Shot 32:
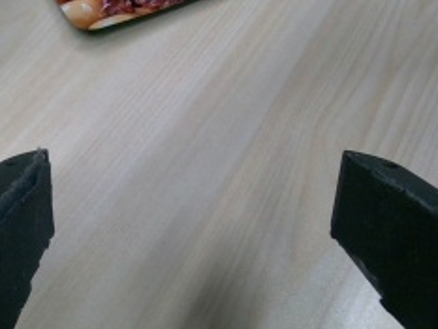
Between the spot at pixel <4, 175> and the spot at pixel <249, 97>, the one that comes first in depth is the spot at pixel <4, 175>.
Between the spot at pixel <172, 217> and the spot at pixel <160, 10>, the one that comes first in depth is the spot at pixel <172, 217>.
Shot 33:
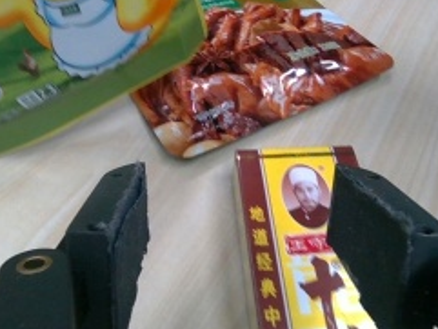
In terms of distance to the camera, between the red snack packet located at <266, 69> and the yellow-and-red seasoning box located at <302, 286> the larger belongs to the red snack packet.
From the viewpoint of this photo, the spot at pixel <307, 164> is 7.4 inches away.
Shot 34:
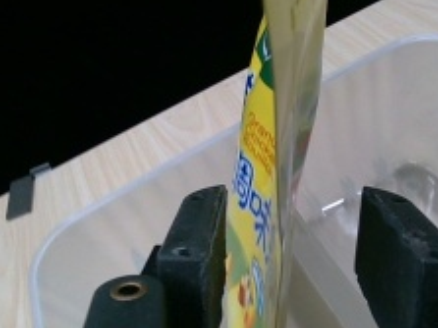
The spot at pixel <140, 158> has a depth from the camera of 14.5 inches.
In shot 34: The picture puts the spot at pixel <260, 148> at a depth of 4.2 inches.
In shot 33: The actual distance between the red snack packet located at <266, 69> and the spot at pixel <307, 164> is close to 3.1 inches.
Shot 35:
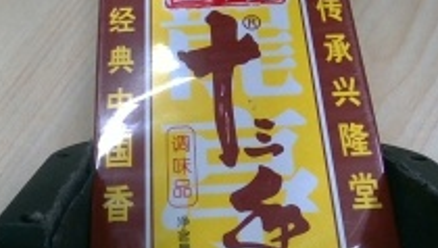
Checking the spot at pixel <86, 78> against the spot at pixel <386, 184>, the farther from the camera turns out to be the spot at pixel <86, 78>.
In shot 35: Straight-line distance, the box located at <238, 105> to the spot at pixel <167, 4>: 1.1 inches.
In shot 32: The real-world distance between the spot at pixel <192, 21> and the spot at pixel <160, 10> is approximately 0.7 inches.
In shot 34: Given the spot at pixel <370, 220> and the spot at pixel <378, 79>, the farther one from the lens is the spot at pixel <378, 79>.
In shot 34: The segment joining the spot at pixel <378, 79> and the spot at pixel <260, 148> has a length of 6.1 inches.
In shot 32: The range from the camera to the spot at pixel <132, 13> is 7.3 inches.
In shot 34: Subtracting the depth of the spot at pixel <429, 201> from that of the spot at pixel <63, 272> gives -1.9 inches.
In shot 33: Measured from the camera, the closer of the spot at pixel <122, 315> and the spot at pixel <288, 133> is the spot at pixel <122, 315>.
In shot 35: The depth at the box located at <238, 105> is 3.4 inches.
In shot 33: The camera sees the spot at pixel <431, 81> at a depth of 10.2 inches.
